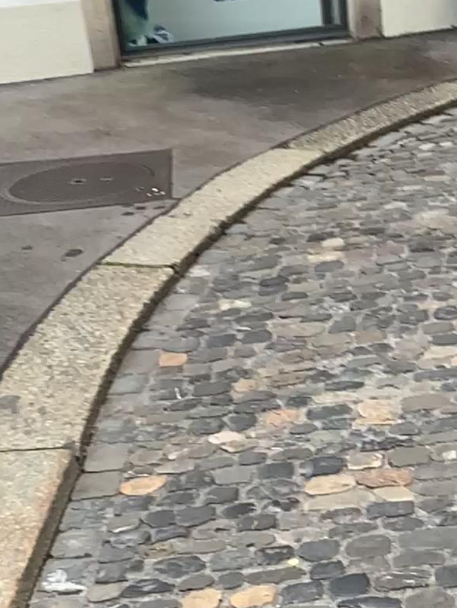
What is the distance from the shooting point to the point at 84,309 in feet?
14.3

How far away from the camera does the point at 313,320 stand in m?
4.09

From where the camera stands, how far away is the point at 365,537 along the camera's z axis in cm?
278

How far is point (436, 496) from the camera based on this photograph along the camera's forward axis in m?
2.89

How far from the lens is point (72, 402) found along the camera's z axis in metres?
3.64

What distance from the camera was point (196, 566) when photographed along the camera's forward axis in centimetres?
278

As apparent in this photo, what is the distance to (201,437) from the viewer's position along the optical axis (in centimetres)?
338
